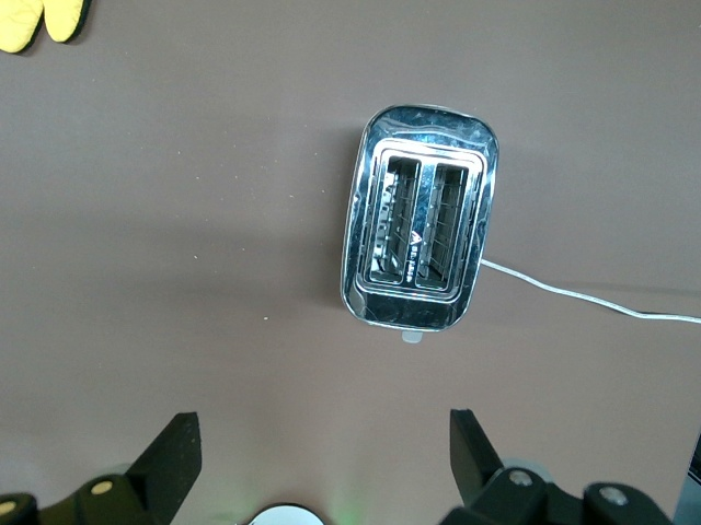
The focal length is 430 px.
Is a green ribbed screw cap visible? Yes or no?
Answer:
No.
Is point x=82, y=461 at less than 1000 mm from the camera? Yes or no?
Answer:
Yes.
